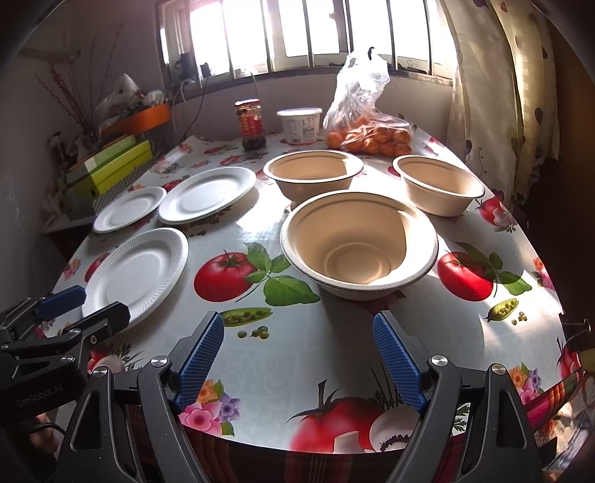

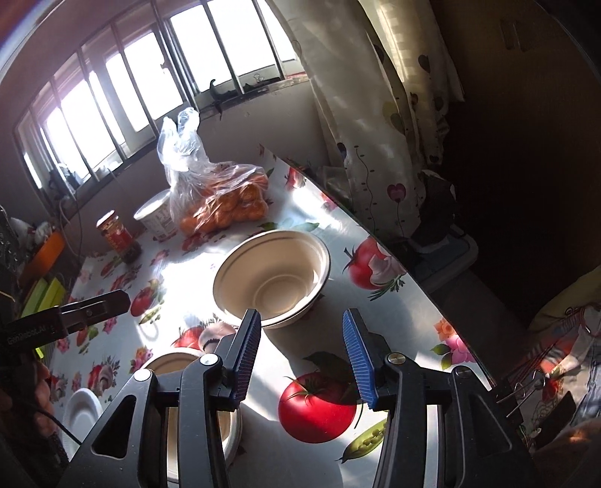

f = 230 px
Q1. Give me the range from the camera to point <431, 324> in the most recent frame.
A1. About 18.3 cm.

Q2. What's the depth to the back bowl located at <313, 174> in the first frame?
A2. About 33.9 cm.

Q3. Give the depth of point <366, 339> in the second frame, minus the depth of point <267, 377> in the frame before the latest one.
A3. -5.5 cm.

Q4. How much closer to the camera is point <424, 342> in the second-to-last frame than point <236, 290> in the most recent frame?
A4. 11.2 cm.

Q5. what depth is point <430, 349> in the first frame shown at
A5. About 14.0 cm.

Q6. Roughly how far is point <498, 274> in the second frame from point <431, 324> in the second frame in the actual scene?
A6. About 85.7 cm.

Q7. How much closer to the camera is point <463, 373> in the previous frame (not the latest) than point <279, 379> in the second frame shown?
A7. 13.5 cm.

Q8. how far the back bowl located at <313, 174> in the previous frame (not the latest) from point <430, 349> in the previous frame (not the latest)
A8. About 28.8 cm.

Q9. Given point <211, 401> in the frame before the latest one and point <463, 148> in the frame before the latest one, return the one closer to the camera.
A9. Point <211, 401> in the frame before the latest one.

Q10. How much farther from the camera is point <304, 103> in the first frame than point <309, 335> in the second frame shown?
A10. 42.9 cm.

